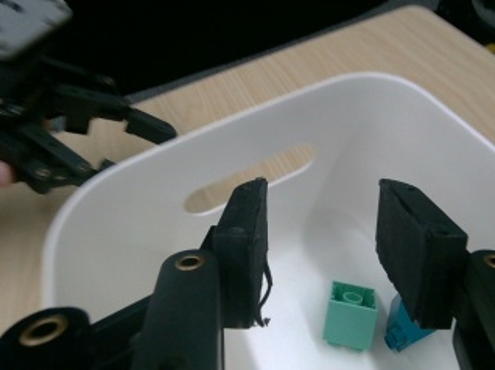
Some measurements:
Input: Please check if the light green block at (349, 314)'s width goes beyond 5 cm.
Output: No
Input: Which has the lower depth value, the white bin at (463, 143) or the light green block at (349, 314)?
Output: The white bin
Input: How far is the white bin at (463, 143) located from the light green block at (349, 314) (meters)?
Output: 0.13 m
